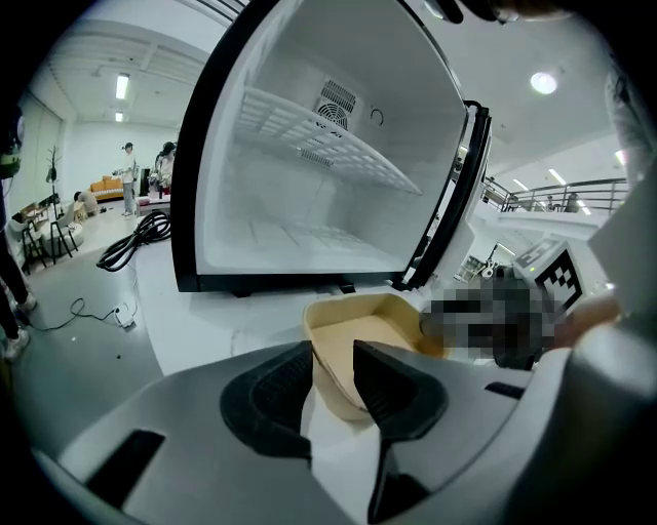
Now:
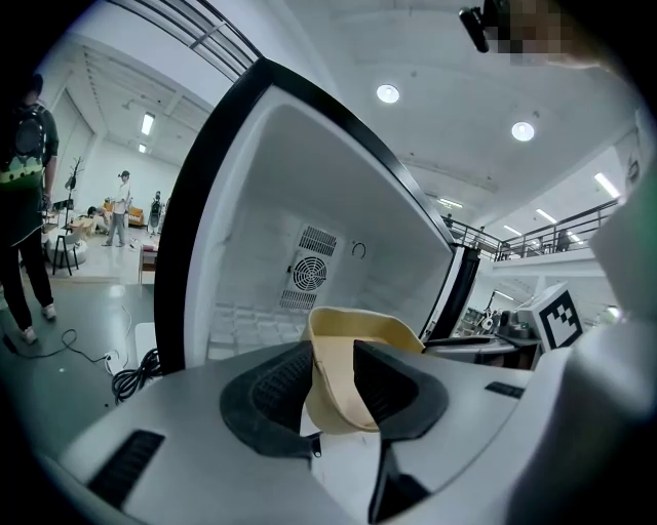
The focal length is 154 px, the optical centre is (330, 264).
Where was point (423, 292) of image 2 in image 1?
[444, 140]
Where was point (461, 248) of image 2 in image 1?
[474, 107]
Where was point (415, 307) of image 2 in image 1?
[438, 154]
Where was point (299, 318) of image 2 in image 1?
[324, 152]
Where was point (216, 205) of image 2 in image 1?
moved
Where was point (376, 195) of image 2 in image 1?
[395, 28]
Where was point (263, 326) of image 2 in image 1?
[292, 131]
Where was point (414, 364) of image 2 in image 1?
on the gripper
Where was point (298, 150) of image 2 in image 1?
out of view
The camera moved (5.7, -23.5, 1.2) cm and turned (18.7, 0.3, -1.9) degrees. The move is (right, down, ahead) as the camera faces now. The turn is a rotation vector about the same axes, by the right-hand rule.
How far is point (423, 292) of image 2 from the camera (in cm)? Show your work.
Same point in image 1: (444, 140)
Lens distortion: too large to triangulate
Depth ~ 30.5 cm
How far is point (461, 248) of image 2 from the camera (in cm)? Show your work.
Same point in image 1: (474, 107)
Lens distortion: too large to triangulate
Depth ~ 26.8 cm
